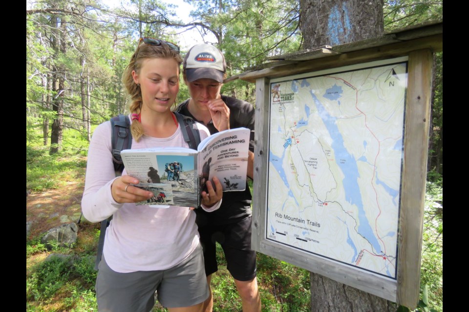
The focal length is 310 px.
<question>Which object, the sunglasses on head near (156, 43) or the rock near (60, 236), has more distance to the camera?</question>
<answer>rock</answer>
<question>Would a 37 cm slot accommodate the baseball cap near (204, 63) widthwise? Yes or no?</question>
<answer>Yes</answer>
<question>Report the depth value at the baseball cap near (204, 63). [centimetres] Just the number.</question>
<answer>116.7</answer>
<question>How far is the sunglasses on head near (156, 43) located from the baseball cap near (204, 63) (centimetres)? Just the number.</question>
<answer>20.0</answer>
